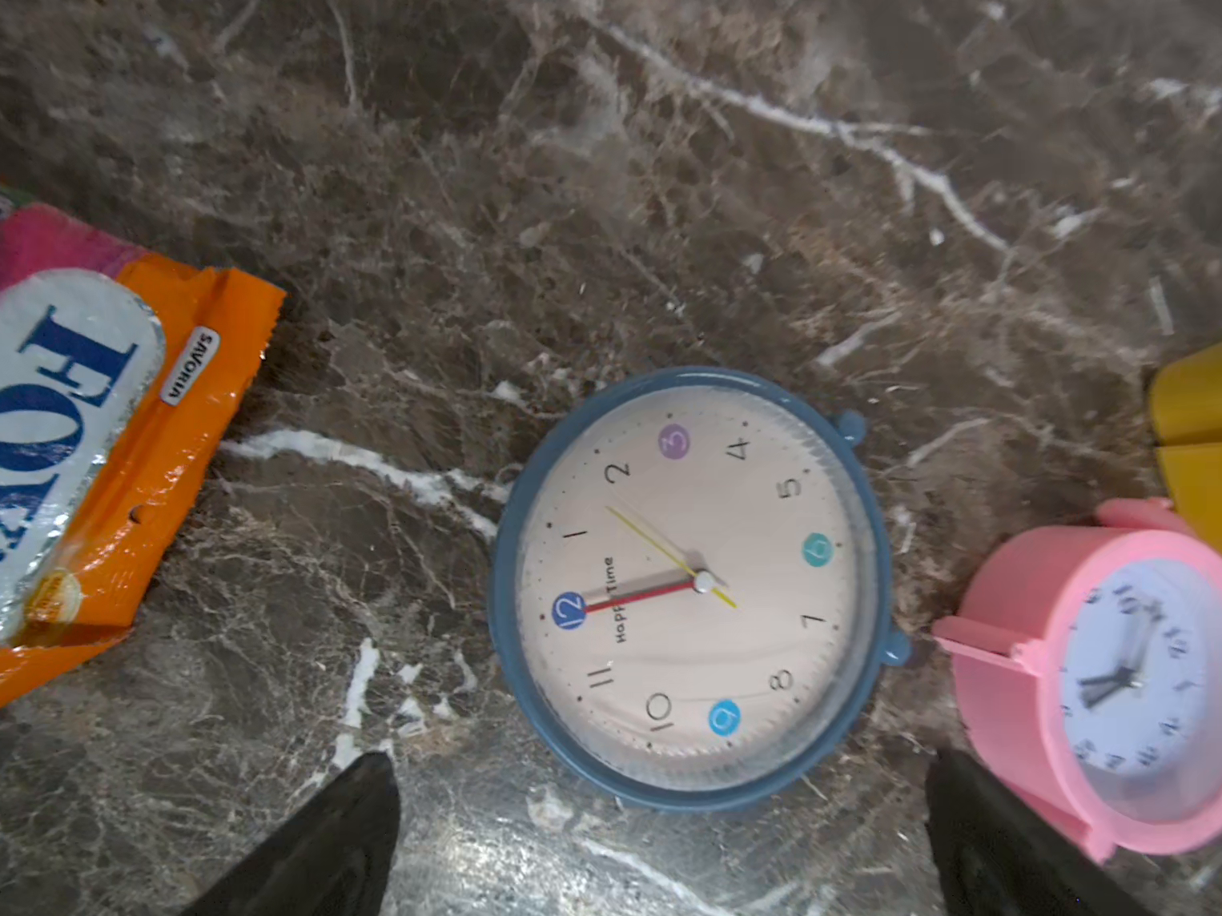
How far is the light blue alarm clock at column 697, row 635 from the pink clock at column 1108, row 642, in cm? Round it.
16
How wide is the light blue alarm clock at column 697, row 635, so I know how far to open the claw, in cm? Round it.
12
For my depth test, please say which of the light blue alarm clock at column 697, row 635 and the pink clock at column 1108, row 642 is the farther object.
pink clock
